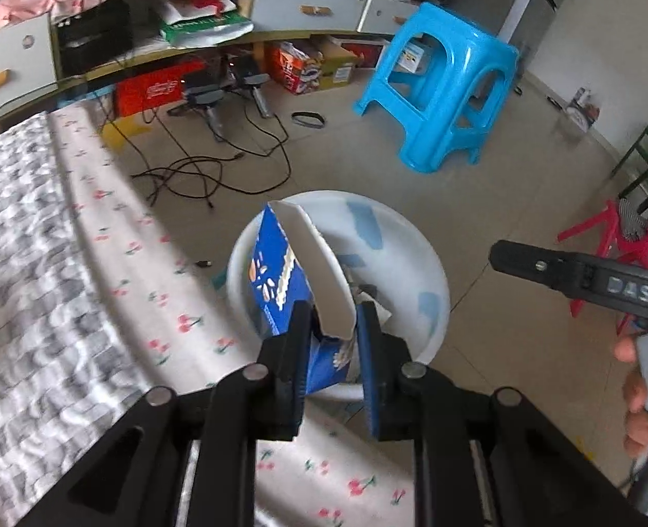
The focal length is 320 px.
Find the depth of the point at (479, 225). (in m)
0.830

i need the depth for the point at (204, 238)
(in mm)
592

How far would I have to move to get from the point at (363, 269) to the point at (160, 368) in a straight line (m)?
0.256

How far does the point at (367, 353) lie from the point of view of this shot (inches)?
3.5

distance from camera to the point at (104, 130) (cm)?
65.8

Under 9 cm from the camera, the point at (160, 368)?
No.

